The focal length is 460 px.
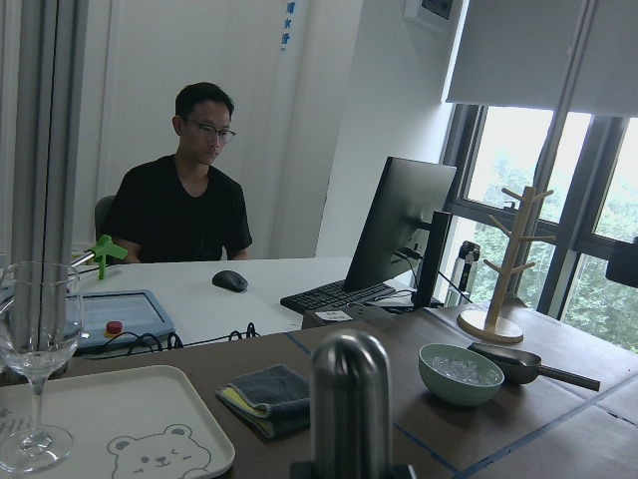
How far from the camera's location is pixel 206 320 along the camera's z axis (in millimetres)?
1116

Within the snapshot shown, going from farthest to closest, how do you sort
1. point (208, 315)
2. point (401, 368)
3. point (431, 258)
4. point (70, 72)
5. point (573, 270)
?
point (573, 270) > point (431, 258) > point (208, 315) > point (401, 368) > point (70, 72)

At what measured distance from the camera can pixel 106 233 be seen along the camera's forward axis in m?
1.588

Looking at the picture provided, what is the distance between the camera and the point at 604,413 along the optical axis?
798 millimetres

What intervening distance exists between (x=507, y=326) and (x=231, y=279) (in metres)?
0.759

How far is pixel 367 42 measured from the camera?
2443 mm

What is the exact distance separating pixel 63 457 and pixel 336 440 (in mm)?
475

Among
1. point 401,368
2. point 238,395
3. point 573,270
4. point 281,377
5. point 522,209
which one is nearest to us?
point 238,395

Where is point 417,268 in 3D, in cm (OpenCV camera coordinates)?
(28.7, 7.8, 136.4)

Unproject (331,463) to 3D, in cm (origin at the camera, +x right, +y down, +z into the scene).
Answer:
(0.3, 5.8, 12.2)

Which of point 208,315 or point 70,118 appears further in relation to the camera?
point 208,315

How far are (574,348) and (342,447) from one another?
1.147m

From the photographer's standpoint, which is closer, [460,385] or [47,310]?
[47,310]

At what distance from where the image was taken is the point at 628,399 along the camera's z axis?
869 mm

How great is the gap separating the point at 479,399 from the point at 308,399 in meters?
0.269

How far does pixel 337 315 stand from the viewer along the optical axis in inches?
43.69

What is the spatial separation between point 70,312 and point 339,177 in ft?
7.322

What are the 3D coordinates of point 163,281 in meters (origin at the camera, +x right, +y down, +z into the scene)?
(-0.439, 0.112, 1.311)

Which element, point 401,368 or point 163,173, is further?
point 163,173

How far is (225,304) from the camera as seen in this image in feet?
4.054

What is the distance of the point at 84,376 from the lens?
0.606 metres

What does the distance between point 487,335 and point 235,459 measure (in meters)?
0.714

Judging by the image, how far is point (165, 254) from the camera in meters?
1.646
